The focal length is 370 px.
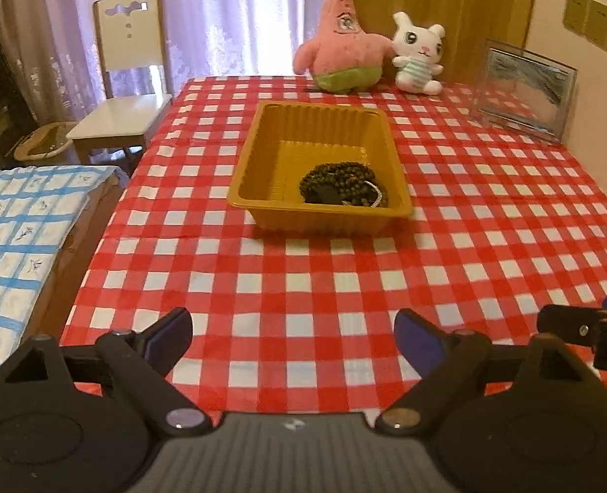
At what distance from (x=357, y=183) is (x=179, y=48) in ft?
4.770

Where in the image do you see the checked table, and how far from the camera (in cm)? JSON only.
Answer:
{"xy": [353, 286], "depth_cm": 41.5}

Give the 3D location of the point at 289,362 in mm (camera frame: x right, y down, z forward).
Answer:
(-13, 113, 349)

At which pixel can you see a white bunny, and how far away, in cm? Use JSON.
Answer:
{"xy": [417, 52], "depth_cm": 70.1}

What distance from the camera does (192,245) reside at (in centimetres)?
45.1

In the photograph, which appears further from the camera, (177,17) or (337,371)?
(177,17)

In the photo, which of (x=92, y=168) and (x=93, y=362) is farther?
(x=92, y=168)

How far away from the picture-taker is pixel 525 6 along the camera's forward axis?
0.659 meters

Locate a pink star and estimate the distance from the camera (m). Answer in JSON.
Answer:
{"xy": [343, 54], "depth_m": 0.677}

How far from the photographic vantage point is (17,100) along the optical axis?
1.607m

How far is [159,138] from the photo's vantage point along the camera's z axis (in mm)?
628

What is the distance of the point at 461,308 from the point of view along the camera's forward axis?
390 millimetres

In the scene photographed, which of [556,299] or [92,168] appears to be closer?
[556,299]

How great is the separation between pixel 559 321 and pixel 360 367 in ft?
0.719

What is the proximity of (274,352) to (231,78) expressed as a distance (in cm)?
70.3

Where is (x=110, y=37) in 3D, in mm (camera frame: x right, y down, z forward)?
(-905, -966, 1347)

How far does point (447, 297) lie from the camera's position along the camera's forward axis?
40.2 cm

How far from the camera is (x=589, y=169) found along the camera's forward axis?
584 millimetres

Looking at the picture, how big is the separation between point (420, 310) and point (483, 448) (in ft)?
1.170

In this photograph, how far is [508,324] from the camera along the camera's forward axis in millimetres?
371
